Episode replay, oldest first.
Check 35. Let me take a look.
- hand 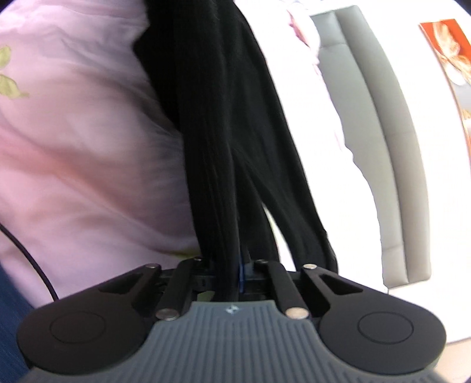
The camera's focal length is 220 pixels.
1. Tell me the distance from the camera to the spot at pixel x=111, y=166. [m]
0.15 m
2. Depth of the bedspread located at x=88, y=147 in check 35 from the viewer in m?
0.14 m
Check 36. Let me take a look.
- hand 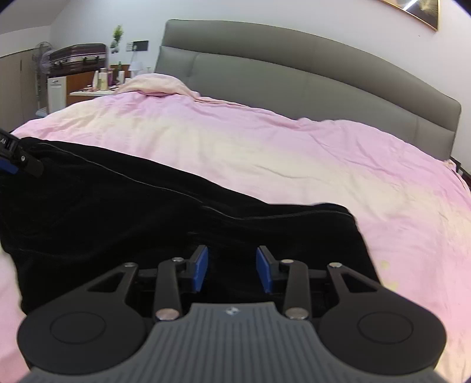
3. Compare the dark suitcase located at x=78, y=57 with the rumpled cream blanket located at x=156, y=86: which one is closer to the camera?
the rumpled cream blanket
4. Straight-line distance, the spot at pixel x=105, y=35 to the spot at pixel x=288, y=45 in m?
1.61 m
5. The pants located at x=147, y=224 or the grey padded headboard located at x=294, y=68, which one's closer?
the pants
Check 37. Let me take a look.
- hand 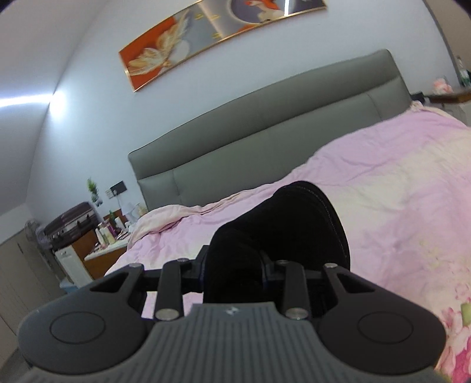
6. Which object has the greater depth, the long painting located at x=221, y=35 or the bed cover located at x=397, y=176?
the long painting
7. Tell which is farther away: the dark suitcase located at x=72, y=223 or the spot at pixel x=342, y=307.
the dark suitcase located at x=72, y=223
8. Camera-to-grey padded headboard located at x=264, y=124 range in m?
1.19 m
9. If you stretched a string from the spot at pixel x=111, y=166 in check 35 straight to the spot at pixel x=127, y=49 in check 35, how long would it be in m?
0.13 m
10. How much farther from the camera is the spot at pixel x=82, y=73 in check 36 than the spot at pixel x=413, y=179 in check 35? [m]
0.31 m
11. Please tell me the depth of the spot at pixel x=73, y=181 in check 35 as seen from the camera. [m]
0.13 m
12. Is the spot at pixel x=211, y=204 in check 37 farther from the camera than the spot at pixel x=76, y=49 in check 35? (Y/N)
Y
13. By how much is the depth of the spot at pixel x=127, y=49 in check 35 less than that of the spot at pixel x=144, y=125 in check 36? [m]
0.38 m
